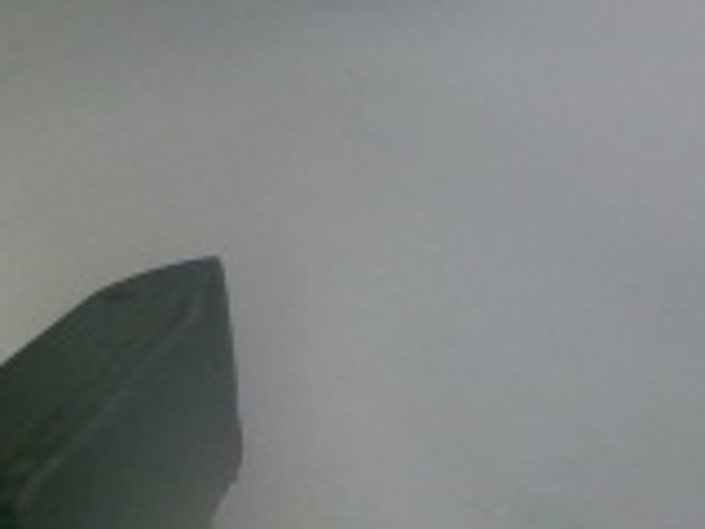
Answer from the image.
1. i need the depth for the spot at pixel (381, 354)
Approx. 194 millimeters
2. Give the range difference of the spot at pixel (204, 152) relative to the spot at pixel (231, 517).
Approx. 71 millimeters
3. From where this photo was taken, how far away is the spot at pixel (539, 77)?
Approx. 245 millimeters
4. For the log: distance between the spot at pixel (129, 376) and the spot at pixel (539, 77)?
Approx. 189 millimeters
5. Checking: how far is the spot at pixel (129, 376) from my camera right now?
Approx. 78 millimeters
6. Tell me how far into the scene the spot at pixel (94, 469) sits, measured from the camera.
Approx. 73 millimeters
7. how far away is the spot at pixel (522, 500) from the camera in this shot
Approx. 166 millimeters
